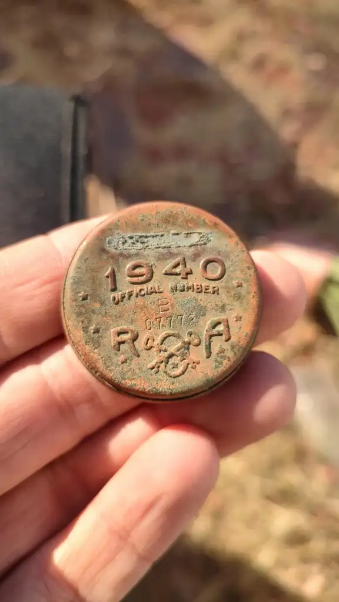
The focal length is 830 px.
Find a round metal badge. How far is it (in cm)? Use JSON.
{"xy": [162, 301], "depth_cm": 15.5}
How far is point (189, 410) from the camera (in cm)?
15.9
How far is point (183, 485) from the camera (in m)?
0.151
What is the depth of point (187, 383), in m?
0.151
